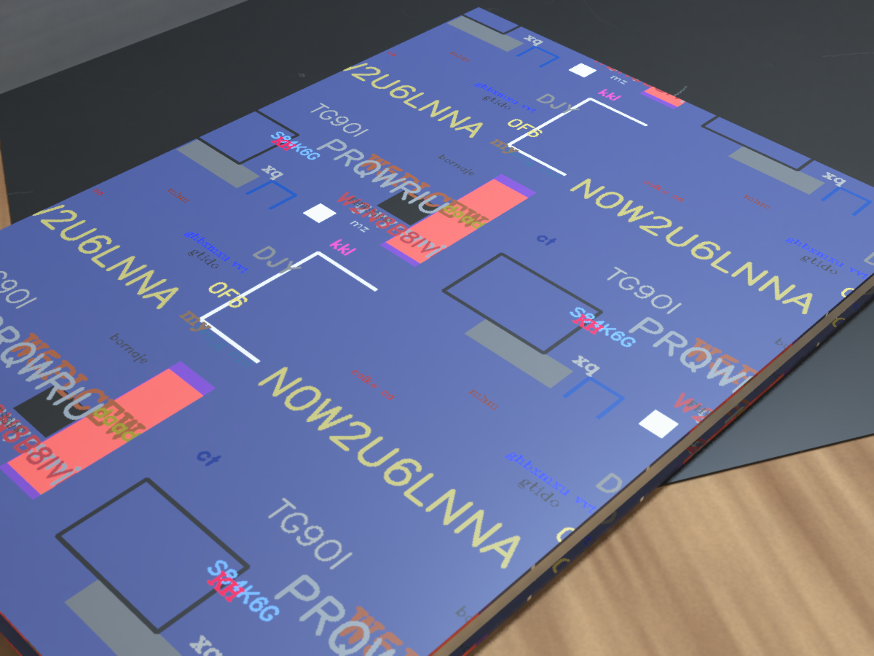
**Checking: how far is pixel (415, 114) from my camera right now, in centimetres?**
31.0

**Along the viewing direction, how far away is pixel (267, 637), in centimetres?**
19.4

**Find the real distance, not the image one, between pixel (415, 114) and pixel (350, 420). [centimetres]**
10.6

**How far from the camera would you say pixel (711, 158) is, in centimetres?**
29.9

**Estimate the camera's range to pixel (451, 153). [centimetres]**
29.8

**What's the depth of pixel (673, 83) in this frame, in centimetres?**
34.3

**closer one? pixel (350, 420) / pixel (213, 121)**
pixel (350, 420)

